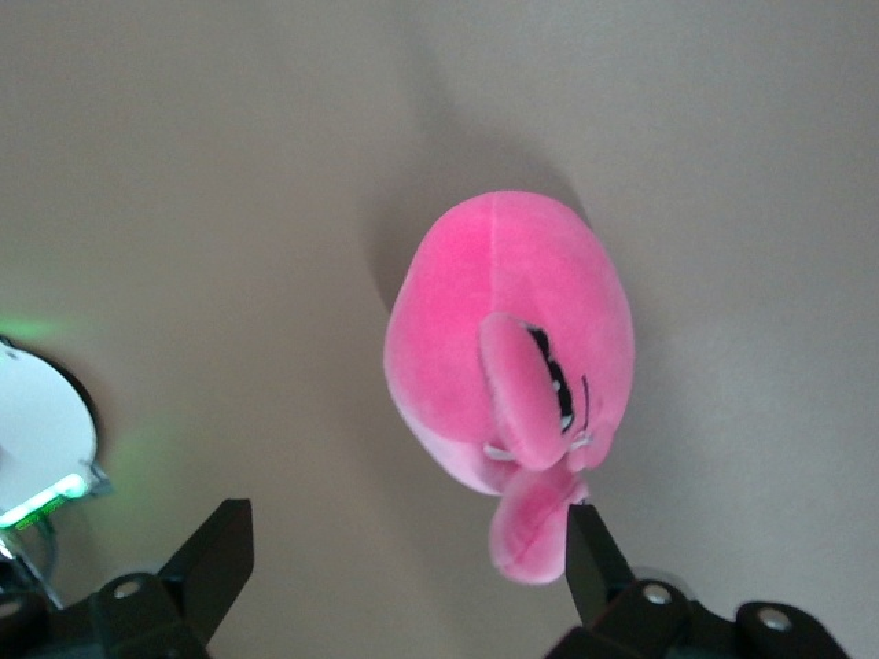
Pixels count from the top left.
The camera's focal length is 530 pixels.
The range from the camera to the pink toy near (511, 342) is twenty centimetres.
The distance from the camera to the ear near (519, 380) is twenty centimetres.
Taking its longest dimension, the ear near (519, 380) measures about six centimetres.
